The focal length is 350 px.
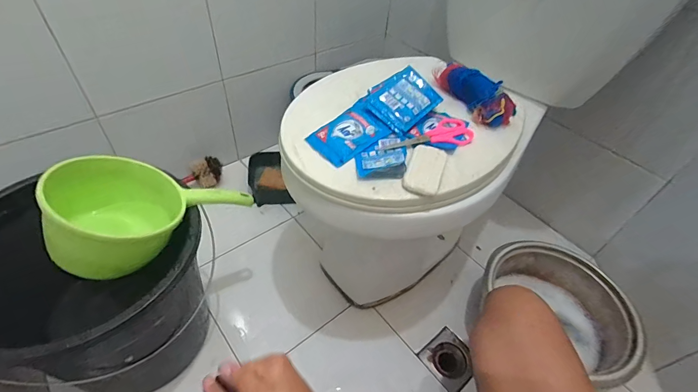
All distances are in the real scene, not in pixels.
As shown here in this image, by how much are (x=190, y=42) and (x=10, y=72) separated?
1.134 feet

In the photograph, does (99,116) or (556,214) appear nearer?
(99,116)

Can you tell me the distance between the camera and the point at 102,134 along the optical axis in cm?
82.7

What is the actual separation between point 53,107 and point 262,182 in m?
0.491

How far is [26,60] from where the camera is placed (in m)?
0.676

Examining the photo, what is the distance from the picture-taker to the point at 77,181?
523 mm

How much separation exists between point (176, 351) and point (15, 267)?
314 millimetres

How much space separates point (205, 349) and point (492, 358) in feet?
1.861

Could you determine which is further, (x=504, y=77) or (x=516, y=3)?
(x=504, y=77)

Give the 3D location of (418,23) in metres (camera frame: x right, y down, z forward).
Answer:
(0.222, -0.551, 1.122)

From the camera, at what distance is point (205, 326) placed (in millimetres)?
770

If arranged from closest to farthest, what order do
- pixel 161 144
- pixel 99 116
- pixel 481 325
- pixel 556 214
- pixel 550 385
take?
pixel 550 385 → pixel 481 325 → pixel 99 116 → pixel 161 144 → pixel 556 214

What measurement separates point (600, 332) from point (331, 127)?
74.9cm

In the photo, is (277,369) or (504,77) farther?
(504,77)

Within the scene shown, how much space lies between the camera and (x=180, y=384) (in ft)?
2.315

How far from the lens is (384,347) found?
780mm

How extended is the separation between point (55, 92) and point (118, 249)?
1.595 ft

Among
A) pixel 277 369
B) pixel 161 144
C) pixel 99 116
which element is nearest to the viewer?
pixel 277 369

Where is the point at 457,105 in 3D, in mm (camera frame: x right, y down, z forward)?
(189, -157, 610)

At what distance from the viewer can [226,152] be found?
1.060 meters

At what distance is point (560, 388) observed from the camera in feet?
1.500

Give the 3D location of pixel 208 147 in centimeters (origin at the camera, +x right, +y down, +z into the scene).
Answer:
(-40.7, -14.0, 102.1)

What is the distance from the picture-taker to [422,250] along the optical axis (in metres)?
0.932
